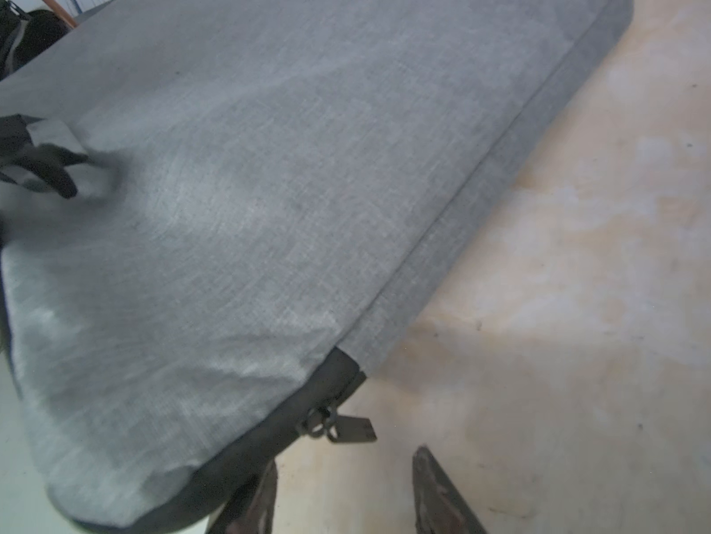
closer one (the spot at pixel (284, 52), the spot at pixel (560, 479)): The spot at pixel (560, 479)
camera range to the spot at pixel (287, 168): 4 inches
the spot at pixel (284, 52) to the spot at pixel (287, 168) dist: 3 inches
